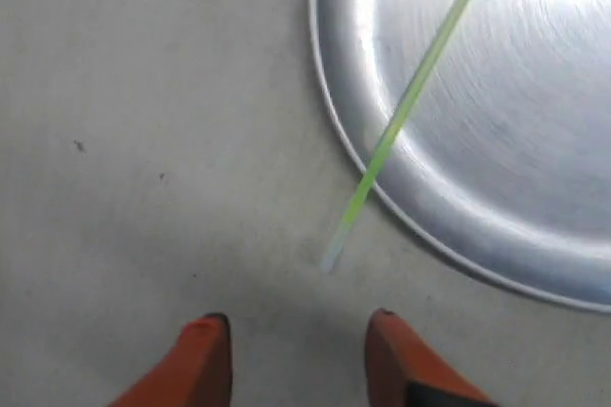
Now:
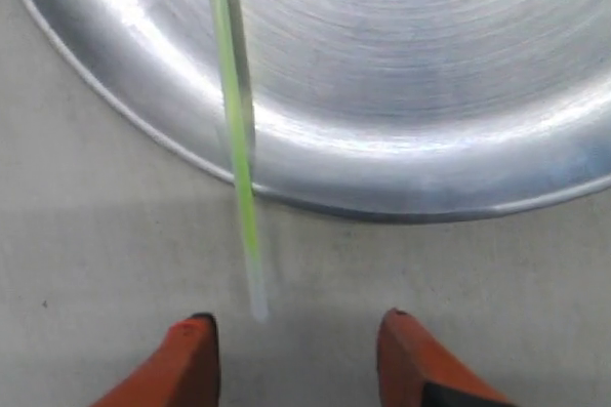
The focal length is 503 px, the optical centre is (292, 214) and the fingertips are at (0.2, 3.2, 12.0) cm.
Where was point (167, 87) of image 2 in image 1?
[357, 90]
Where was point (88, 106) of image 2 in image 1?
[292, 67]
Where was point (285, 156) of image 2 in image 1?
[399, 173]
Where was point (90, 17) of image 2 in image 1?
[340, 20]
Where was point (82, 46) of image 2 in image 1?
[324, 34]
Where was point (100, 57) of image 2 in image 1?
[330, 48]
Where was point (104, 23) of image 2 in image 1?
[345, 27]
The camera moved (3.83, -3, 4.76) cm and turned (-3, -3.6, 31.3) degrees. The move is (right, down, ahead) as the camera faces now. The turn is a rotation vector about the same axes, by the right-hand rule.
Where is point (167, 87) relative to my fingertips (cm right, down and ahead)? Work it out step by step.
Match in image 1: (357, 90)
Lens distortion: small
With the camera's turn undone = (357, 90) rotated by (3, 3.6, -31.3) degrees = (306, 37)
Disparity in x = 306 - 167 = 139 px
Pixels from centre = 306 - 292 = 14 px
Depth = (focal length × move right - pixels from centre × move ahead) / disparity = (503 × 3.83 - 14 × 4.76) / 139 = (1926.49 - 66.64) / 139 = 1859.85 / 139 = 13.4 cm
Right of the camera = (x - centre x) × depth / focal length = (167 - 292) × 13.4 / 503 = -3.3 cm
Down from the camera = (y - centre y) × depth / focal length = (87 - 214) × 13.4 / 503 = -3.4 cm
From the fingertips = (right, down, depth) - fingertips = (-3.3, -3.4, 13.4) - (0.2, 3.2, 12.0) = (-3.5, -6.6, 1.4) cm
Would the fingertips close on that exact spot? no
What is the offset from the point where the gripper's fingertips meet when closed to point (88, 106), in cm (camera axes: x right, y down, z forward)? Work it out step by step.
Match in image 1: (292, 67)
Lens distortion: small
With the camera's turn undone = (292, 67) rotated by (3, 3.6, -31.3) degrees = (238, 53)
Disparity in x = 238 - 88 = 150 px
Pixels from centre = 238 - 292 = -54 px
Depth = (focal length × move right - pixels from centre × move ahead) / disparity = (503 × 3.83 - (-54) × 4.76) / 150 = (1926.49 - (-257.04)) / 150 = 2183.53 / 150 = 14.6 cm
Right of the camera = (x - centre x) × depth / focal length = (88 - 292) × 14.6 / 503 = -5.9 cm
Down from the camera = (y - centre y) × depth / focal length = (106 - 214) × 14.6 / 503 = -3.1 cm
From the fingertips = (right, down, depth) - fingertips = (-5.9, -3.1, 14.6) - (0.2, 3.2, 12.0) = (-6.1, -6.3, 2.6) cm
Would the fingertips close on that exact spot? no
